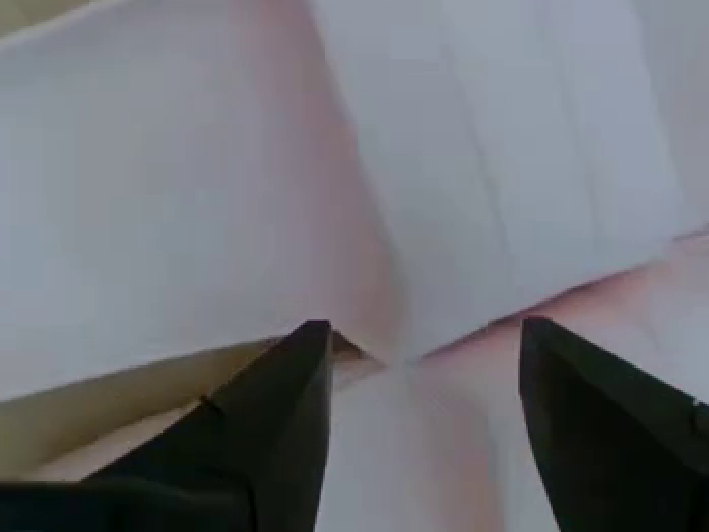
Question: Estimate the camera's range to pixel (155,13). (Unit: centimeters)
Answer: 15.7 cm.

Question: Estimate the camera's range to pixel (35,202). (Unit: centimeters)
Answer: 16.2 cm.

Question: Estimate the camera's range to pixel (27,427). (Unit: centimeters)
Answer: 19.0 cm.

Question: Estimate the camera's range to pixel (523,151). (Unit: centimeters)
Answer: 14.4 cm.

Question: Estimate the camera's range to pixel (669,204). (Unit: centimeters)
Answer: 16.0 cm.

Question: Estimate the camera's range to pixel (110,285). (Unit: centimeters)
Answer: 16.8 cm.

